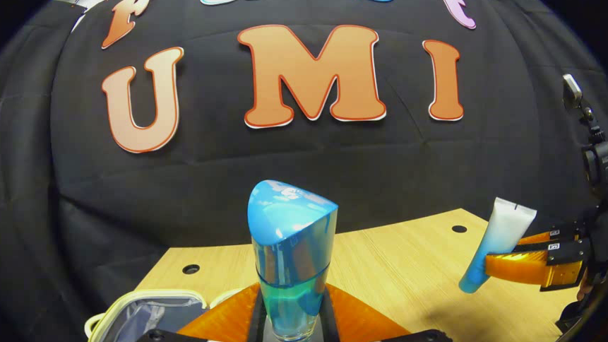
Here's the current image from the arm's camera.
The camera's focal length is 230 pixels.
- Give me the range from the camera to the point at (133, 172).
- Estimated at 581 millimeters.
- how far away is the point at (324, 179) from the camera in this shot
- Somewhere near 659 millimeters.
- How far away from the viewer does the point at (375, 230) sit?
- Close to 739 millimeters.
